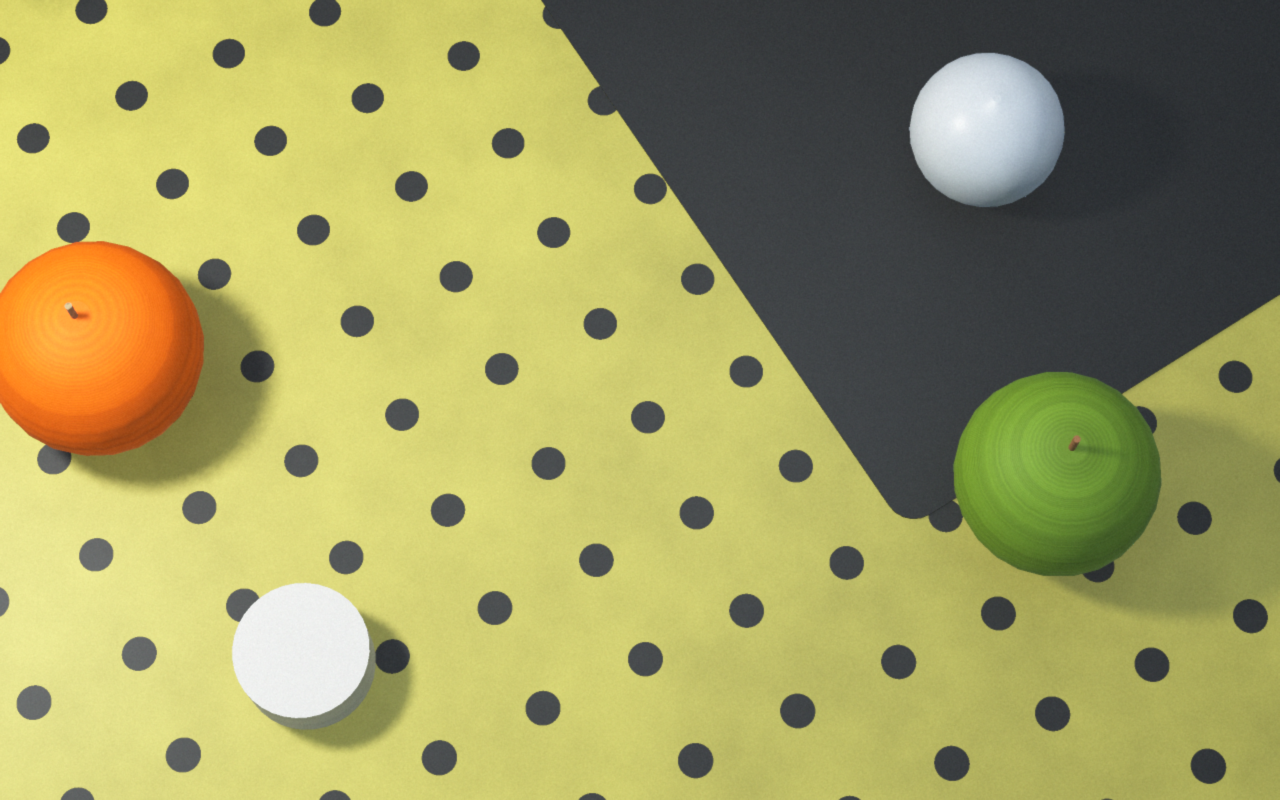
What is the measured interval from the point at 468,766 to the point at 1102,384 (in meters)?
0.260

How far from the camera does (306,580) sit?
0.929 meters

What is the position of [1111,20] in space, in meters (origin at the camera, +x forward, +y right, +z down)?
(0.996, 0.183, -0.147)

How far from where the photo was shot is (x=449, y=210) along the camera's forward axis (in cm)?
97.3

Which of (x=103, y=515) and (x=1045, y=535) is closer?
(x=1045, y=535)

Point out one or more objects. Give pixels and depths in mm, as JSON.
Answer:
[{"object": "cylinder", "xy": [304, 656], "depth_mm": 897}]

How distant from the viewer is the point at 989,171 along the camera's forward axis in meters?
0.928

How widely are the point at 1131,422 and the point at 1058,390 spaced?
27mm

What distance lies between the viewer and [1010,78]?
928 millimetres

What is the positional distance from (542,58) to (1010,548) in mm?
268

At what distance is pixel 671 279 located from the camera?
0.964 meters

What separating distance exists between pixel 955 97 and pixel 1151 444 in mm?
145

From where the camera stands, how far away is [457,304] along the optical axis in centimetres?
96.1

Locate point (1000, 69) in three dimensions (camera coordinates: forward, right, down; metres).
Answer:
(0.931, 0.131, -0.120)

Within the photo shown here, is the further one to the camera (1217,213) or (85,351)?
(1217,213)

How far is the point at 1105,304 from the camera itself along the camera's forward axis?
0.961 meters

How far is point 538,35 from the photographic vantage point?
3.263 feet
